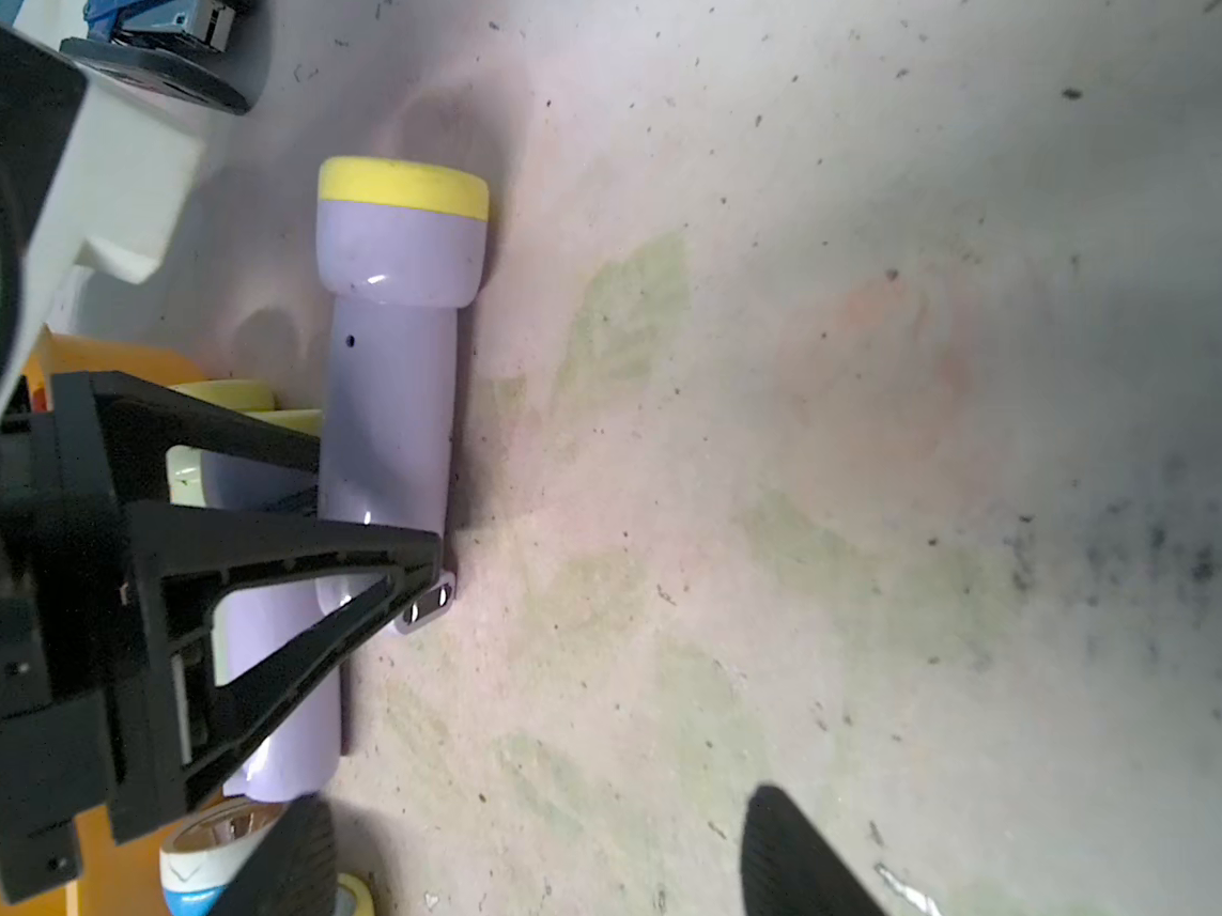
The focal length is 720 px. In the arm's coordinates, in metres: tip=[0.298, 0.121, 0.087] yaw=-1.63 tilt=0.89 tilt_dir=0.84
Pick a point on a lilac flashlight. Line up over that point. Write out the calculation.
Lilac flashlight: pixel (387, 367)
Going straight down, the gripper lands at: (783, 679)
Offset right in the image ≈ -0.096 m
Offset up in the image ≈ 0.064 m
Image right, in the arm's axes = (cos(yaw), sin(yaw)) = (cos(-1.63), sin(-1.63)) = (-0.059, -0.998)
Image up, in the arm's axes = (-sin(yaw), cos(yaw)) = (0.998, -0.059)
Move = offset right × image right + offset up × image up = -0.096 × (-0.059, -0.998) + 0.064 × (0.998, -0.059) = (0.070, 0.092) m
Target = tip + move = (0.298, 0.121) + (0.070, 0.092) = (0.368, 0.213) m
Length of the move = √(0.070² + 0.092²) = 0.116 m
Lined up before moving (within 0.02 m)? 0.116 ≥ 0.02, so no
